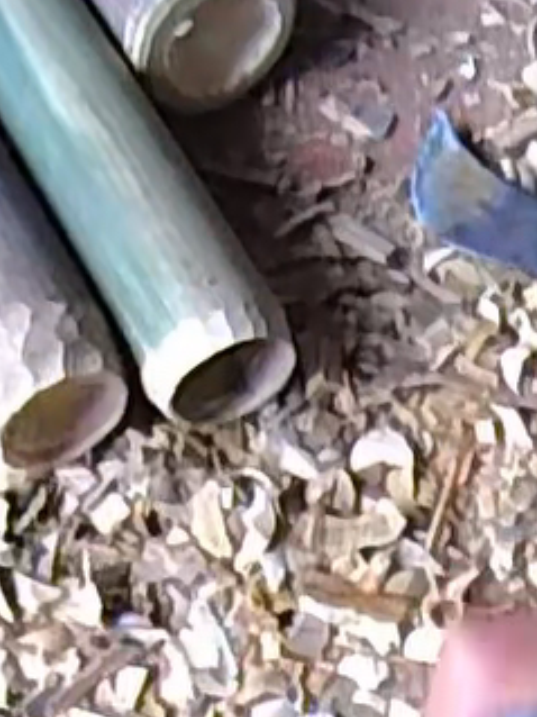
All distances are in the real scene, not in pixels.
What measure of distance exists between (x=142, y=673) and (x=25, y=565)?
5.6cm

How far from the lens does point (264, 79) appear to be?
626 millimetres

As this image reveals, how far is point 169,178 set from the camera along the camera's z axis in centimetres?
52.2

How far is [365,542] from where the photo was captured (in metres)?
0.507

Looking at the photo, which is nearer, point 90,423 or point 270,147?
point 90,423

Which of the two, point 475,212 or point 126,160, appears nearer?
point 126,160

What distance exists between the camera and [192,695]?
1.585 feet

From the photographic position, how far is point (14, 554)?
49.9 cm

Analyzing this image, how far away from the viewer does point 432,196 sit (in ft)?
1.928

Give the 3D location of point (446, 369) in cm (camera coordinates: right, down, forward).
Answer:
(6.9, 0.4, 53.5)

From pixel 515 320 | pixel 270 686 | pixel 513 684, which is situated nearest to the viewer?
pixel 513 684

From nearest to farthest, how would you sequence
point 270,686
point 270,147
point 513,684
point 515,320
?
point 513,684, point 270,686, point 515,320, point 270,147

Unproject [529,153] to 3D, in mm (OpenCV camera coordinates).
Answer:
(116, -91, 596)

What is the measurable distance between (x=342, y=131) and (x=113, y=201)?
0.140m

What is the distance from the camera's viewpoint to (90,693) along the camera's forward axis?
1.587 feet

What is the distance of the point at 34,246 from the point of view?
19.82 inches

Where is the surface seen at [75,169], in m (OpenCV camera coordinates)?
(-0.076, -0.074, 0.529)

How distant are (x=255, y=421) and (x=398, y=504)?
0.062m

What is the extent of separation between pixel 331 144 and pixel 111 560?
0.708ft

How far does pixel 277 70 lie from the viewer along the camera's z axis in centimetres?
62.7

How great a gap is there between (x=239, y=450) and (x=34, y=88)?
17.0 centimetres

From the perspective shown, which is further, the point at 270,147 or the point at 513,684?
the point at 270,147
